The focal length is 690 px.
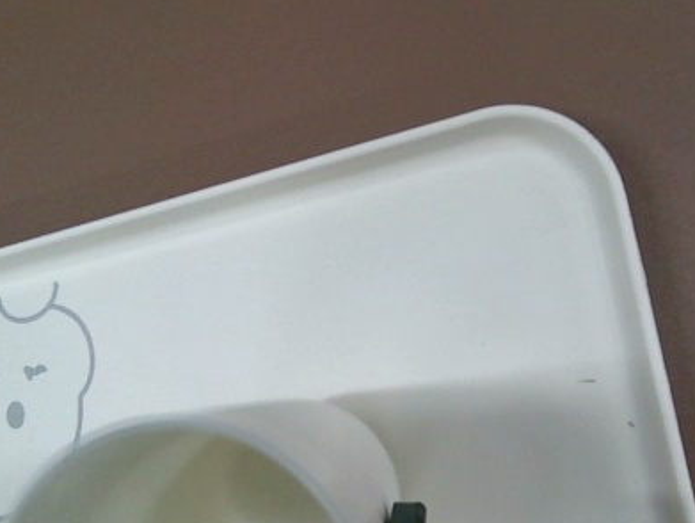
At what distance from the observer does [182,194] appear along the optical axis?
247mm

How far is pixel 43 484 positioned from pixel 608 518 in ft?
0.455

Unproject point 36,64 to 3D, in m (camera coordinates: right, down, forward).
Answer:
(-0.118, -0.075, 0.281)

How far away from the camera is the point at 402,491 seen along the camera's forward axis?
199mm

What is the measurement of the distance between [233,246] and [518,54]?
109 mm

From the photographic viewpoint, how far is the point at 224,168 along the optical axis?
0.793ft

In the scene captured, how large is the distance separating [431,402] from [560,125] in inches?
3.44

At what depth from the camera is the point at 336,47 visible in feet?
0.761

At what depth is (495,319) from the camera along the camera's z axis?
19.5 centimetres

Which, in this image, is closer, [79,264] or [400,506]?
[400,506]

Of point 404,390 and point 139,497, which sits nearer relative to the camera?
point 139,497

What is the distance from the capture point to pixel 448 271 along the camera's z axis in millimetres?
203

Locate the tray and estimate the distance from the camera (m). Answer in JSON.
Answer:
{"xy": [439, 251], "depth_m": 0.205}

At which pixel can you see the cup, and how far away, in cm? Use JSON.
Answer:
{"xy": [192, 481], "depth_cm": 18.9}

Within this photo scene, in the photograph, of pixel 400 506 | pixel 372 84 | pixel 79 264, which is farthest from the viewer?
pixel 79 264

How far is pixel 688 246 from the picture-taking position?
0.596 feet

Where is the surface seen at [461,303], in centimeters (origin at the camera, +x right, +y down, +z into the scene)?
(3.4, 1.2, 20.0)

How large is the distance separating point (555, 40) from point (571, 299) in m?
0.079

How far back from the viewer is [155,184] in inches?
9.92
